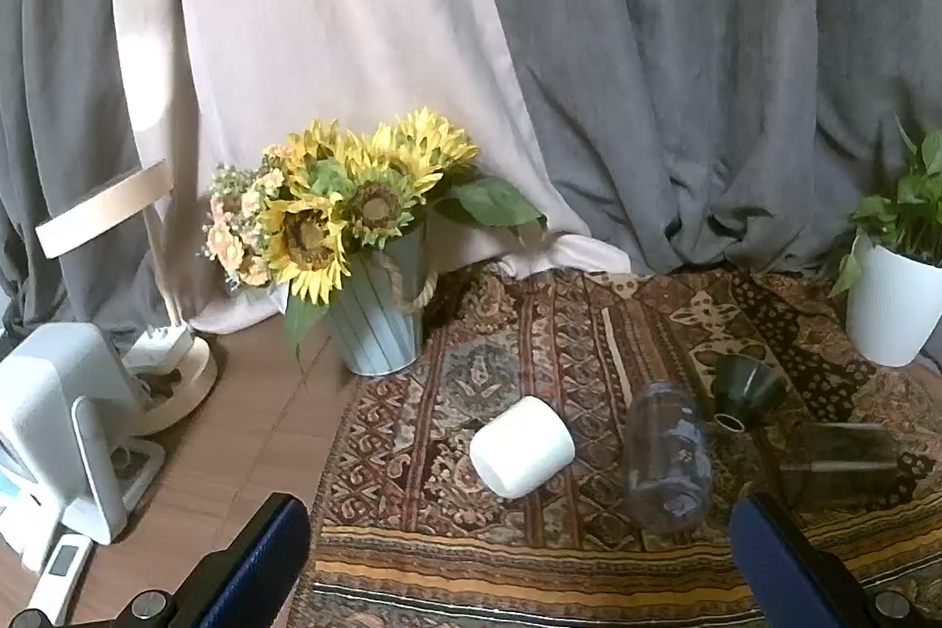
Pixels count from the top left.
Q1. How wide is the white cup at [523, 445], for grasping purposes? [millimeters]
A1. ~79 mm

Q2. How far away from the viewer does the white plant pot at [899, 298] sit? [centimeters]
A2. ~44.4 cm

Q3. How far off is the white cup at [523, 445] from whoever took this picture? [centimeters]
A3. ~39.1 cm

